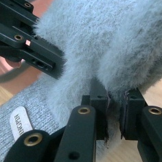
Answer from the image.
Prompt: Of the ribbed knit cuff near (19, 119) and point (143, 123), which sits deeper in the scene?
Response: the ribbed knit cuff near (19, 119)

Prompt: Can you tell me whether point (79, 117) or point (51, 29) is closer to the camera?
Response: point (79, 117)

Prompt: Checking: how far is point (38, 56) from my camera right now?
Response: 11.1 cm

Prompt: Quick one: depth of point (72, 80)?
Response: 12.5 cm

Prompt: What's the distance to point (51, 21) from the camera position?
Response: 12.0 cm

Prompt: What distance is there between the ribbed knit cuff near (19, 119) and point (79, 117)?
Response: 12.5 cm

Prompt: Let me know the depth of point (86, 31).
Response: 10.9 cm

